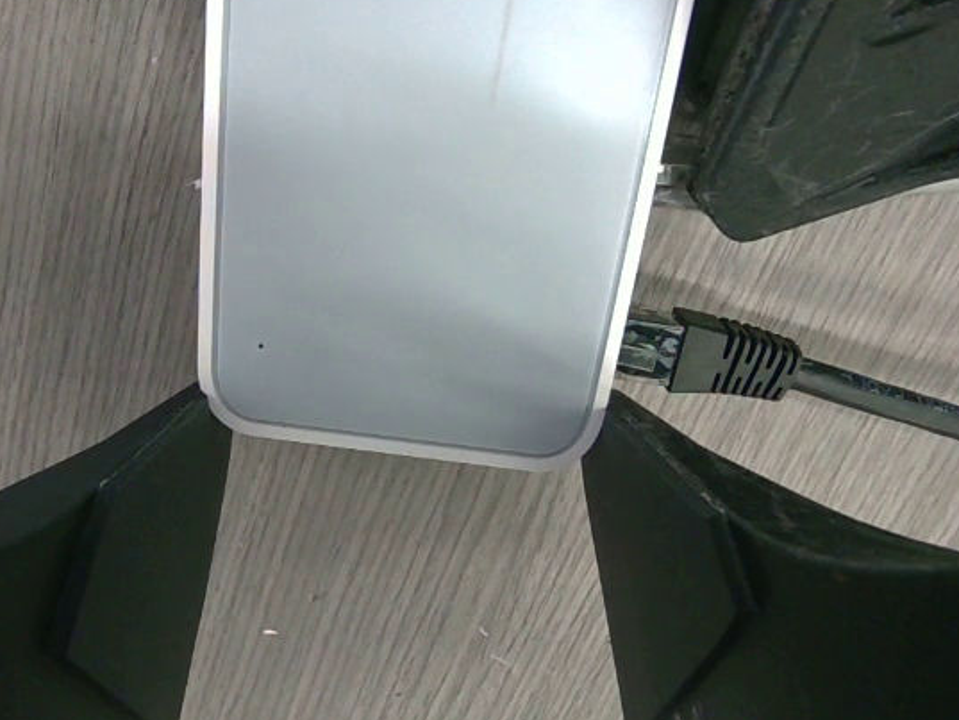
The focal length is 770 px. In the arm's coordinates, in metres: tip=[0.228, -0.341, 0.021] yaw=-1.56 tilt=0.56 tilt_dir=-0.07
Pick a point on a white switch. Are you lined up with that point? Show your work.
White switch: at (427, 142)
Where the gripper would land: (397, 398)
Offset right in the image ≈ 0.004 m
Offset up in the image ≈ 0.050 m
Image right, in the arm's axes = (cos(yaw), sin(yaw)) = (cos(-1.56), sin(-1.56)) = (0.011, -1.000)
Image up, in the arm's axes = (-sin(yaw), cos(yaw)) = (1.000, 0.011)
Move = offset right × image right + offset up × image up = 0.004 × (0.011, -1.000) + 0.050 × (1.000, 0.011) = (0.050, -0.003) m
Target = tip + move = (0.228, -0.341) + (0.050, -0.003) = (0.278, -0.344) m
Distance to move = √(0.050² + (-0.003)²) = 0.050 m
Lined up (within 0.02 m)? 0.050 ≥ 0.02, so no
